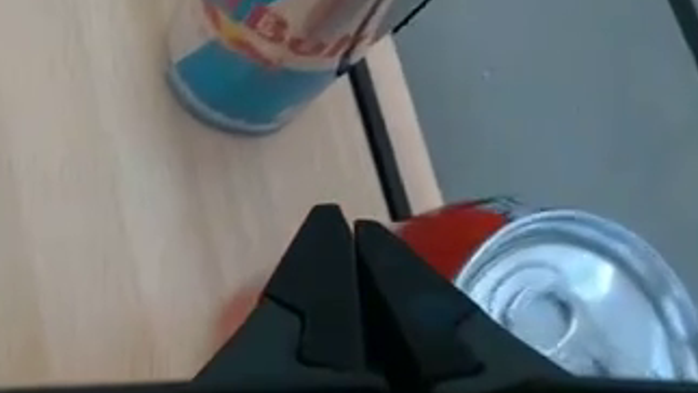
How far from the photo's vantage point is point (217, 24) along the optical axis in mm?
161

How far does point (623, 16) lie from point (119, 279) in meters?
1.571

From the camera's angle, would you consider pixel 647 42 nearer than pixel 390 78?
No

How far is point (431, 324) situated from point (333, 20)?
8.7 cm

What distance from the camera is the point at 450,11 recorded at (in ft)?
4.514

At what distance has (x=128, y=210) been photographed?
0.203m

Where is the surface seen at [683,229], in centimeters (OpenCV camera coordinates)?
(67.6, 6.4, 148.7)

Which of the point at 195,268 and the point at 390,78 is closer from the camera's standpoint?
the point at 195,268

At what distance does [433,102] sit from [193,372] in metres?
1.156

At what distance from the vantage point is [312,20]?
0.145 m

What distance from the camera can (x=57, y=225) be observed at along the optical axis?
7.70 inches

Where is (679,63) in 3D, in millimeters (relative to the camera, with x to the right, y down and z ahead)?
(729, -297, 1588)

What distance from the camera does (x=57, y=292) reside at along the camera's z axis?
192 millimetres

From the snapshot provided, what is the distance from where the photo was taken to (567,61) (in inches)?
57.65

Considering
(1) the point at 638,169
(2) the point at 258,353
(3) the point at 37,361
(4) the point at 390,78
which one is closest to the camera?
(2) the point at 258,353

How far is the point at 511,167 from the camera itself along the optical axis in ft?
4.445

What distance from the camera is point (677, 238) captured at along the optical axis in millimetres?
1477

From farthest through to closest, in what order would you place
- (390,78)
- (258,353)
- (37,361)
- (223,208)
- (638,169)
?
(638,169) > (390,78) > (223,208) > (37,361) > (258,353)

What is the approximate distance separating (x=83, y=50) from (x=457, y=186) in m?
1.122

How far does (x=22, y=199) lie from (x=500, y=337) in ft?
0.537

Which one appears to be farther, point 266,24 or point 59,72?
point 59,72

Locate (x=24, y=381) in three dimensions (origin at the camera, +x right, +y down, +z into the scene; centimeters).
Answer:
(-8.7, 4.9, 18.4)

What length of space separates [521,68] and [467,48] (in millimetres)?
125
